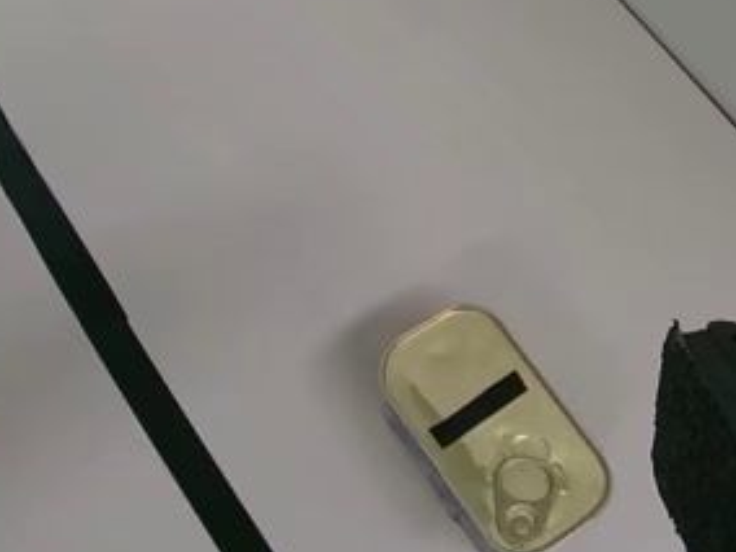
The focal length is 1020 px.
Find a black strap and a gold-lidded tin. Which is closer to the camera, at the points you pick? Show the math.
Black strap: at (86, 291), depth ~ 46.7 cm
Gold-lidded tin: at (519, 478), depth ~ 39.3 cm
Comparison: 39.3 < 46.7
Answer: gold-lidded tin
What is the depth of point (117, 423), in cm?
44.3
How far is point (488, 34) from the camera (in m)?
0.528
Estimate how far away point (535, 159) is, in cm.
50.1
